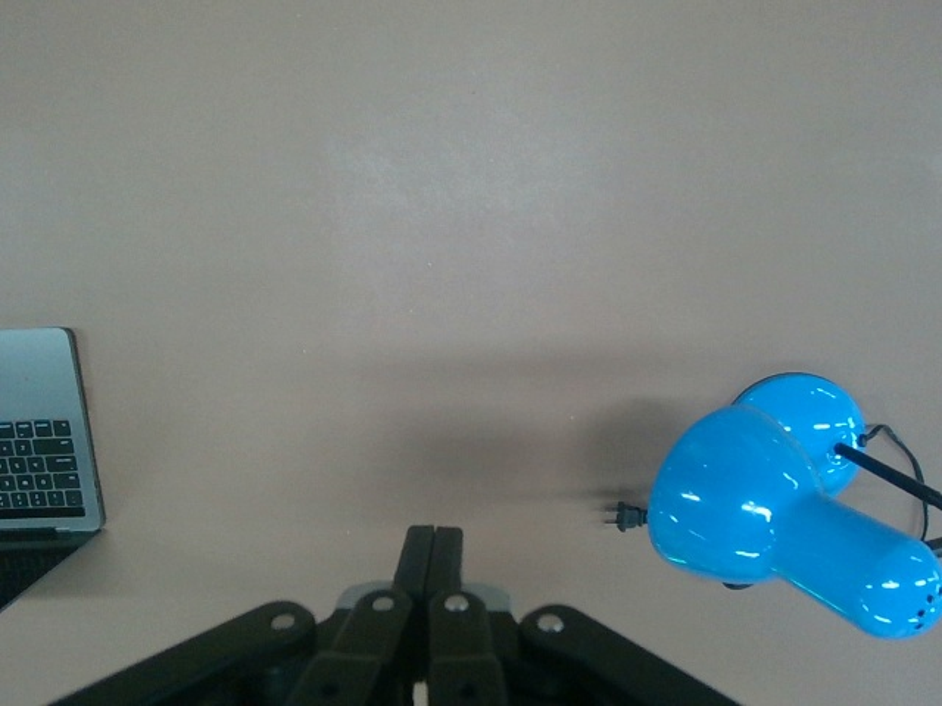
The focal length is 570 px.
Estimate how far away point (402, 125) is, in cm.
51.3
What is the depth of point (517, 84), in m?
0.505
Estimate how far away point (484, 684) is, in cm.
8.8
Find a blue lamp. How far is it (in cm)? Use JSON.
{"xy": [788, 515], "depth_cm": 31.2}
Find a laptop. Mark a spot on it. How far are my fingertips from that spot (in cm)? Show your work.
Where the fingertips would meet: pixel (437, 562), depth: about 16.4 cm
Laptop: pixel (44, 433), depth: about 56.1 cm
Ahead = object depth - fingertip depth = 56.1 - 16.4 = 39.7 cm
Right of the fingertips: about -41.7 cm
Down from the fingertips: about 1.8 cm
Straight-line distance = sqrt(ahead^2 + right^2 + down^2) = sqrt(39.7^2 + (-41.7)^2 + 1.8^2) = 57.6 cm
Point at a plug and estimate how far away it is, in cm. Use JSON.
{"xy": [626, 515], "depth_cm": 55.9}
